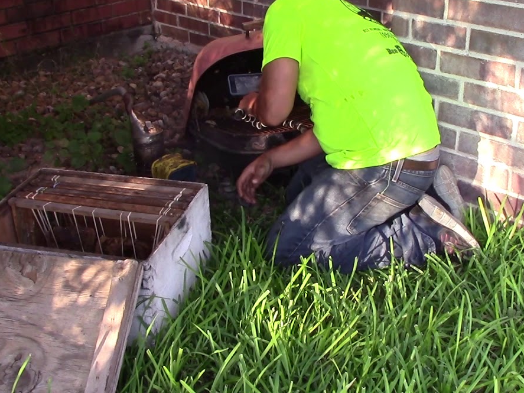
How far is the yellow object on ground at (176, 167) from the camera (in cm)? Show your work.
Edge pixels: (151, 165), (196, 169)
Real size ~ 19.9 cm
Size in pixels = sqrt((196 - 151)**2 + (169 - 165)**2) = 45 px
Focal length ~ 730 px
Depth = focal length * real size / size in pixels = 730 * 19.9 / 45 = 322.8 cm
